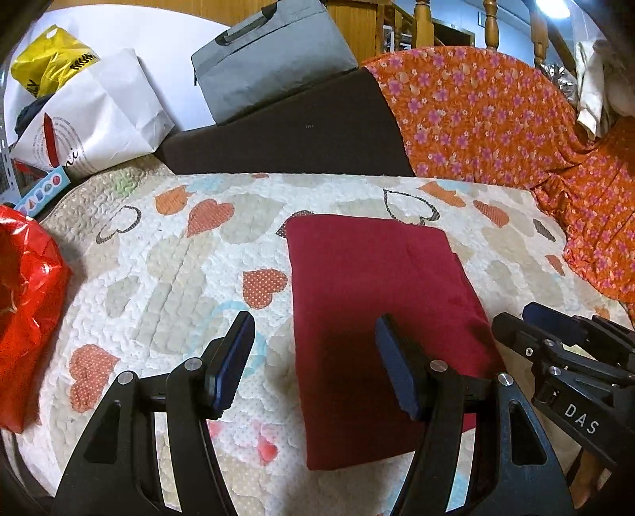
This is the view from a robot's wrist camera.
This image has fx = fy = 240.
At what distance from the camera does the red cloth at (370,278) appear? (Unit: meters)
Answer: ~0.215 meters
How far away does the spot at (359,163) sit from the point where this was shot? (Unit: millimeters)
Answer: ~519 millimeters
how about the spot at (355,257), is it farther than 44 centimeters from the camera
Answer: no
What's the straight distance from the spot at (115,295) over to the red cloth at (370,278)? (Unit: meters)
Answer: ~0.332 meters
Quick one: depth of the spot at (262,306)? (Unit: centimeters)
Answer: ~27.1 centimeters
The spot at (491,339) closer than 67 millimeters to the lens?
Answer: no
